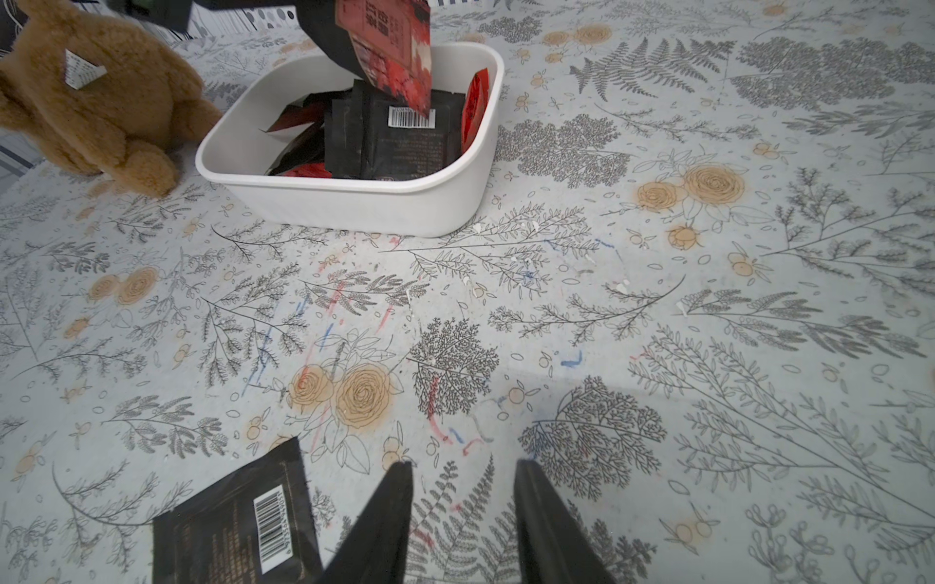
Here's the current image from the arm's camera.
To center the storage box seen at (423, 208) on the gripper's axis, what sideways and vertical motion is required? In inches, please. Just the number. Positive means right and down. -1.1, -1.4
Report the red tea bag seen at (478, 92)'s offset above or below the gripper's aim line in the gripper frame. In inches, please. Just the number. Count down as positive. -4.1
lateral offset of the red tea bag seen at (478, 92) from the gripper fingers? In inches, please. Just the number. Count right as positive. 0.4
